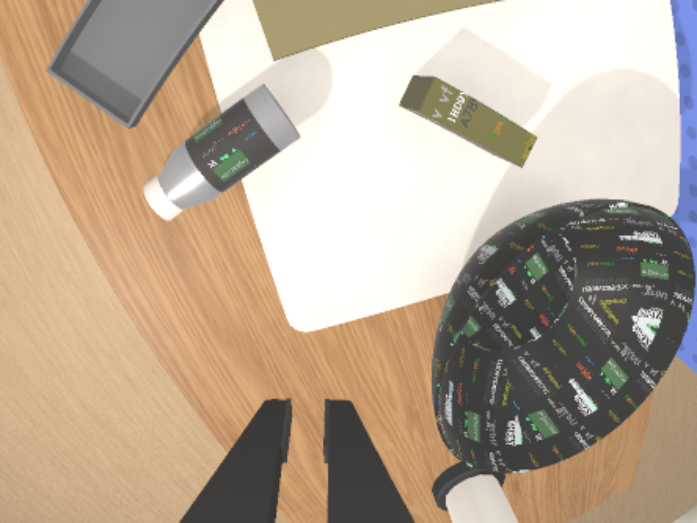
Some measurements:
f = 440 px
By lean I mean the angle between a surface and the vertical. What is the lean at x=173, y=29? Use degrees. around 90 degrees
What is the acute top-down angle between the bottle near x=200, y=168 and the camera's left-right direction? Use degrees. around 32 degrees
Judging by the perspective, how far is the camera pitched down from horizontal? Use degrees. around 64 degrees
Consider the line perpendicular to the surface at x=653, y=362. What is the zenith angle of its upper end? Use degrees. around 78 degrees
